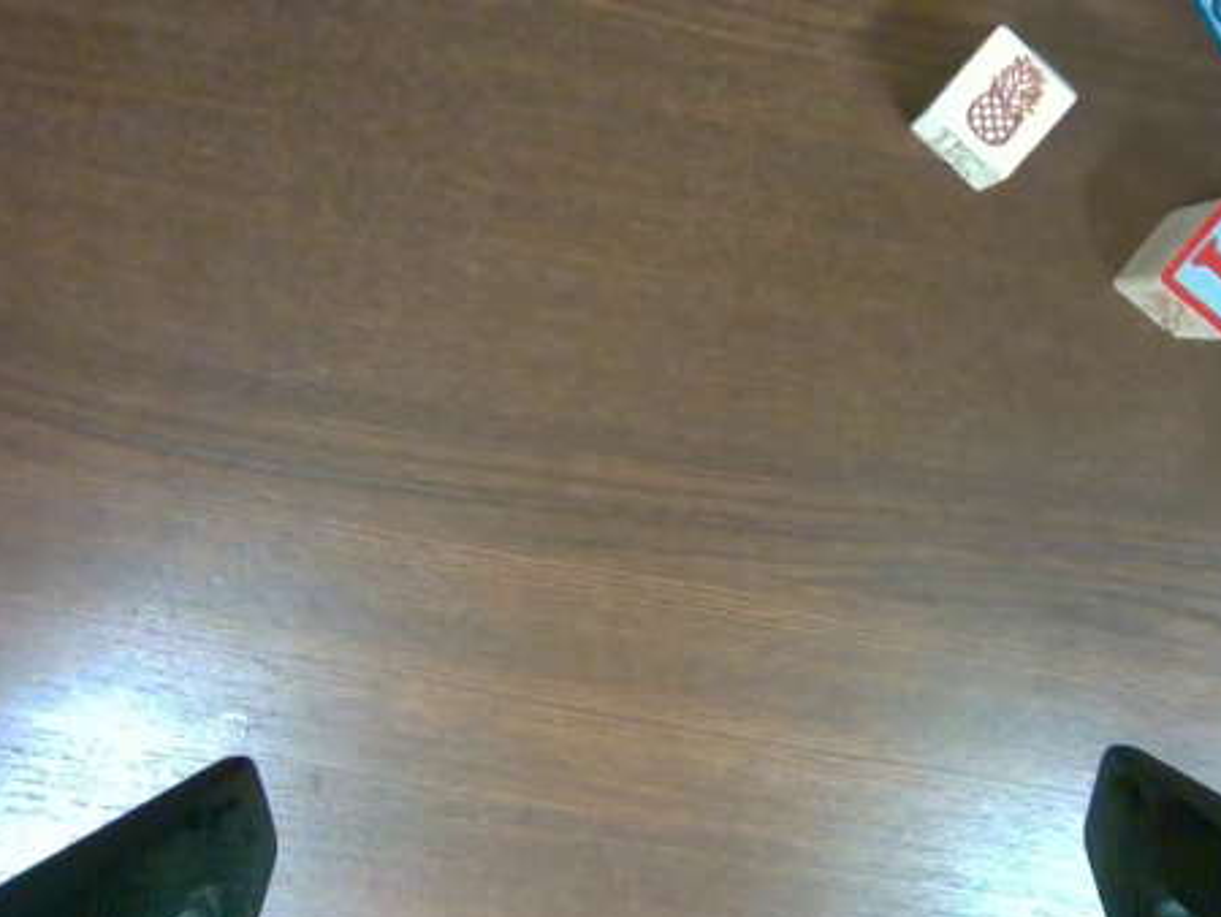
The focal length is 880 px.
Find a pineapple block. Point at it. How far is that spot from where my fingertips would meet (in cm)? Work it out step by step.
Where the fingertips would meet: at (676, 802), depth ≈ 9.5 cm
Pineapple block: at (1005, 99), depth ≈ 24.9 cm
Forward = object depth - fingertip depth = 24.9 - 9.5 = 15.4 cm
Right of the fingertips ≈ 9.2 cm
Down from the fingertips ≈ -14.5 cm
Total distance = √(forward² + right² + down²) = √(15.4² + 9.2² + (-14.5)²) = 23.1 cm
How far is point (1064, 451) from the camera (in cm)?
29.7
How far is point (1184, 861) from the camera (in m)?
0.078
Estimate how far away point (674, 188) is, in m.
0.285
